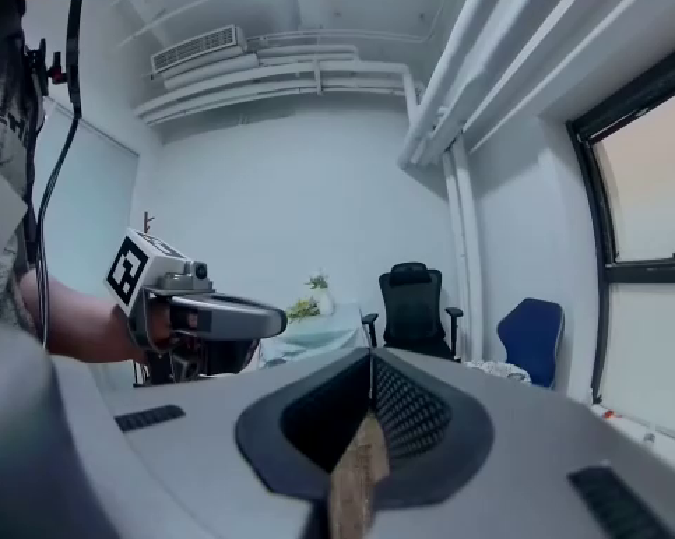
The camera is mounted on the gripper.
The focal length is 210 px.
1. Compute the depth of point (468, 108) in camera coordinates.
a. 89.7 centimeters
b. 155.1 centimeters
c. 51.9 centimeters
a. 89.7 centimeters
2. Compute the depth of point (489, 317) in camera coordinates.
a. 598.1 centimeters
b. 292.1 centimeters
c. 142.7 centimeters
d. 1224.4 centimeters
c. 142.7 centimeters
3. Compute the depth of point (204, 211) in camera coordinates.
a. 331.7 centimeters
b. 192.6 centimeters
b. 192.6 centimeters
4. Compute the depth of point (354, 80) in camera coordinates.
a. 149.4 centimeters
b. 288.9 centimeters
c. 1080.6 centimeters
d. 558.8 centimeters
a. 149.4 centimeters
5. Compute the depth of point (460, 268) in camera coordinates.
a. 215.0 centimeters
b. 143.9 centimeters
b. 143.9 centimeters
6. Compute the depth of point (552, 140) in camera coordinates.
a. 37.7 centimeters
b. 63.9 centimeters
b. 63.9 centimeters
